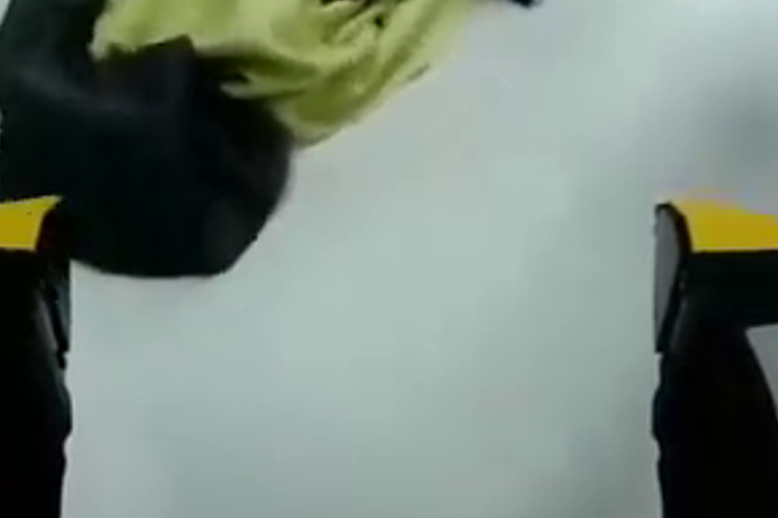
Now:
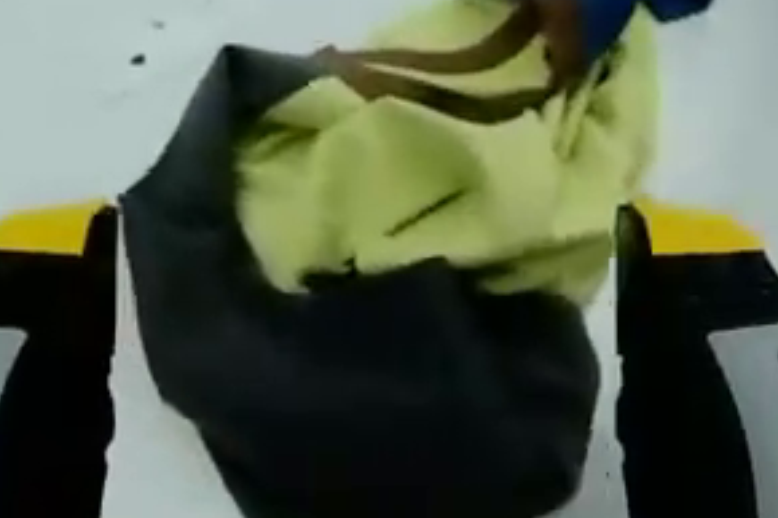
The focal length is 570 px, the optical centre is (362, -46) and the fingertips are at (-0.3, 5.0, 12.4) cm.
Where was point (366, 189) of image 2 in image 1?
[172, 4]
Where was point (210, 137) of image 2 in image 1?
out of view
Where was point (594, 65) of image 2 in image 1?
out of view
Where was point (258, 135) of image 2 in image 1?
out of view
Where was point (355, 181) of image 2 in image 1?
out of view
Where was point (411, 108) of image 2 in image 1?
out of view
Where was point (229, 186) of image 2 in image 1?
[96, 1]
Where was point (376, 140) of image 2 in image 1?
out of view
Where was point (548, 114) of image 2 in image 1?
[337, 6]
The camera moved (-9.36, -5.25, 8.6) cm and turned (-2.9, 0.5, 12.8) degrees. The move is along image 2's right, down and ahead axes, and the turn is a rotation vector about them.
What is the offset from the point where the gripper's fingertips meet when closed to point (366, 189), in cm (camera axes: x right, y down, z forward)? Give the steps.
In image 1: (172, 4)
Lens distortion: small
Corrected for the turn = (172, 4) rotated by (2.9, -0.5, -12.8) degrees = (180, 17)
Shift in x = 180 − 366 = -186 px
Pixels from centre = 180 − 362 = -182 px
Depth = (focal length × move right − pixels from centre × move ahead) / shift = (570 × (-9.36) − (-182) × 8.6) / (-186) = (-5335.2 − (-1565.2)) / (-186) = -3770 / (-186) = 20.3 cm
Right of the camera ≈ 0.1 cm
Down from the camera ≈ 8.9 cm
From the fingertips = (right, down, depth) − fingertips = (0.1, 8.9, 20.3) − (-0.3, 5.0, 12.4) = (0.4, 3.9, 7.9) cm
Between the fingers? no
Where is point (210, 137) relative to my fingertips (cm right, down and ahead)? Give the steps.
In image 1: out of view, so can't triangulate
Depth by eye ≈ 23.4 cm
Right of the camera ≈ -6.6 cm
Down from the camera ≈ 8.0 cm
From the fingertips = (right, down, depth) − fingertips = (-6.6, 8.0, 23.4) − (-0.3, 5.0, 12.4) = (-6.3, 3.0, 11.0) cm
Between the fingers? no
